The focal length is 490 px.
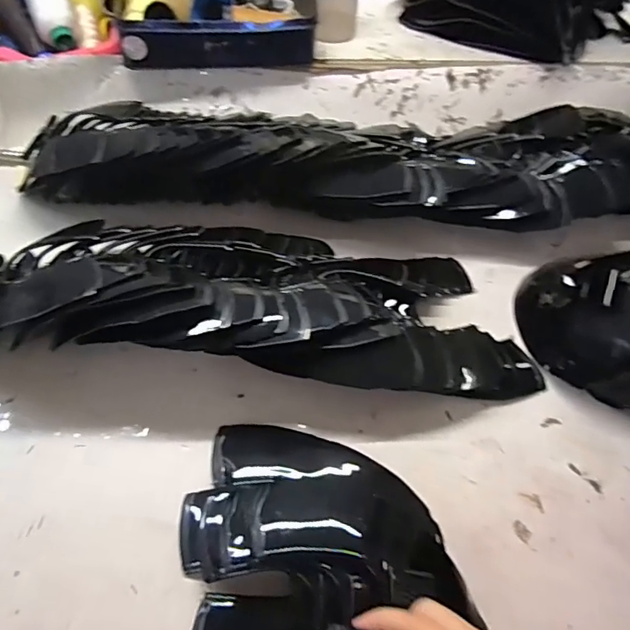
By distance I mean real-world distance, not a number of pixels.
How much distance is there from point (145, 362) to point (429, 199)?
1.102ft

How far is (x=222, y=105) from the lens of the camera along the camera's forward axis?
0.652 metres

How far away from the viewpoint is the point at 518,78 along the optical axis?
2.309 ft

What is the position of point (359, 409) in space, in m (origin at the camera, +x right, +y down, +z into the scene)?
(0.037, 0.083, 0.447)

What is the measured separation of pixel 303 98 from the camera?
667mm

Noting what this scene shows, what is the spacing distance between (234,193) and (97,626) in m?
0.441

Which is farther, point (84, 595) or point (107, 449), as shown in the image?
point (107, 449)

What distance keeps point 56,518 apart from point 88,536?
0.030 metres

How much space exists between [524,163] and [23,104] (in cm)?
62.4

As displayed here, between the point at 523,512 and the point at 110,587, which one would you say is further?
the point at 523,512

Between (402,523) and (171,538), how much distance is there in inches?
6.97

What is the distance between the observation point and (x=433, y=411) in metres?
0.458

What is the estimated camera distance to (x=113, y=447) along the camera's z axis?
16.01 inches

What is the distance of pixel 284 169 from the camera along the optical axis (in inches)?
21.57

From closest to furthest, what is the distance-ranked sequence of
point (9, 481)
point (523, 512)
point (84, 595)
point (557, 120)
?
point (84, 595) < point (9, 481) < point (523, 512) < point (557, 120)

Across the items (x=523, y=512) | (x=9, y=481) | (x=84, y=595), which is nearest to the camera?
(x=84, y=595)

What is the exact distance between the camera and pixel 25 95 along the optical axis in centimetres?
59.1

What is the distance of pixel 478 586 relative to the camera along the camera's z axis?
370mm

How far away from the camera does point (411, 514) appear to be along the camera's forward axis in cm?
39.8

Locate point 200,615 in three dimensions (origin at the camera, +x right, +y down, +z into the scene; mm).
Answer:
(-80, 205, 335)

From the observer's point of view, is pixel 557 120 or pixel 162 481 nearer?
pixel 162 481

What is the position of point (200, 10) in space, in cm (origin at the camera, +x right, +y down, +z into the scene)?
(-15.3, -40.3, 63.4)

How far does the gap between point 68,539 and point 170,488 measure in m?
0.082
